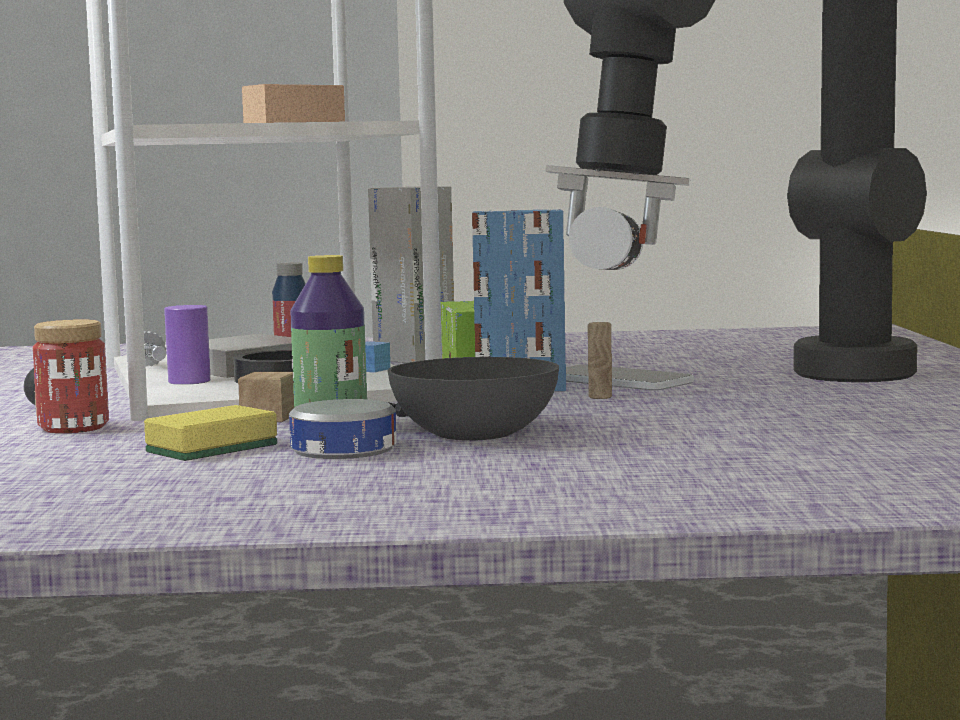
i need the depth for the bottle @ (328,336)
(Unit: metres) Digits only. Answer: 1.27
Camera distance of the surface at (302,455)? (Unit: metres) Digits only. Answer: 1.19
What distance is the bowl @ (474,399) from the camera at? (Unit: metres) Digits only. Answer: 1.19
